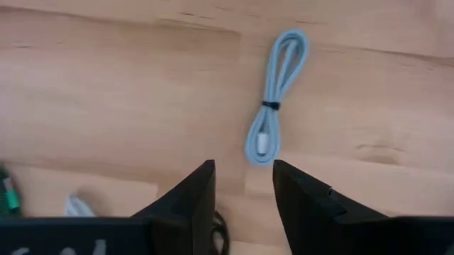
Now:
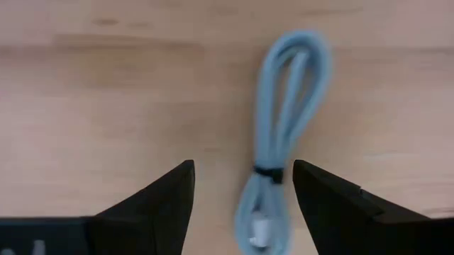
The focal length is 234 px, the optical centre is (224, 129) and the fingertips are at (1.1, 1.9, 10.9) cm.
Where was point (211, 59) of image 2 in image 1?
[243, 42]
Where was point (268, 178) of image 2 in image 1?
[270, 108]
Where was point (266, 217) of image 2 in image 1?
[266, 131]
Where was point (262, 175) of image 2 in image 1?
[266, 106]
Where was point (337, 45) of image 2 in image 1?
[313, 40]
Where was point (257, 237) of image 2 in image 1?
[260, 146]
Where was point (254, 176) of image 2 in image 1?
[262, 108]
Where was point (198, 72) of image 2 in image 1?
[235, 49]
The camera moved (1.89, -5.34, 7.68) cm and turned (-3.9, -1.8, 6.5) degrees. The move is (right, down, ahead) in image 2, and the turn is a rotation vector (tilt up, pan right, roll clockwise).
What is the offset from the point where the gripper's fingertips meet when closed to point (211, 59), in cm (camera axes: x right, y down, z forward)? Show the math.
Match in image 1: (243, 42)
Lens distortion: small
Without the rotation = (243, 42) rotated by (3.9, 1.8, -6.5) degrees = (240, 21)
Shift in y = 21 - 59 = -38 px
Pixels from centre = 21 - 129 = -108 px
Depth = (focal length × move down - pixels from centre × move ahead) / shift = (234 × (-5.34) - (-108) × 7.68) / (-38) = (-1249.56 - (-829.44)) / (-38) = -420.12 / (-38) = 11.1 cm
Right of the camera = (x - centre x) × depth / focal length = (211 - 224) × 11.1 / 234 = -0.6 cm
Down from the camera = (y - centre y) × depth / focal length = (59 - 129) × 11.1 / 234 = -3.3 cm
Offset = (right, down, depth) - fingertips = (-0.6, -3.3, 11.1) - (1.1, 1.9, 10.9) = (-1.7, -5.2, 0.2) cm
Between the fingers? no
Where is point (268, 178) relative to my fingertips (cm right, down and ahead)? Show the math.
Match in image 1: (270, 108)
Lens distortion: small
Without the rotation = (270, 108) rotated by (3.9, 1.8, -6.5) degrees = (275, 86)
Shift in y = 86 - 178 = -92 px
Pixels from centre = 86 - 129 = -43 px
Depth = (focal length × move down - pixels from centre × move ahead) / shift = (234 × (-5.34) - (-43) × 7.68) / (-92) = (-1249.56 - (-330.24)) / (-92) = -919.32 / (-92) = 10.0 cm
Right of the camera = (x - centre x) × depth / focal length = (268 - 224) × 10.0 / 234 = 1.9 cm
Down from the camera = (y - centre y) × depth / focal length = (178 - 129) × 10.0 / 234 = 2.1 cm
Offset = (right, down, depth) - fingertips = (1.9, 2.1, 10.0) - (1.1, 1.9, 10.9) = (0.8, 0.2, -0.9) cm
Between the fingers? yes
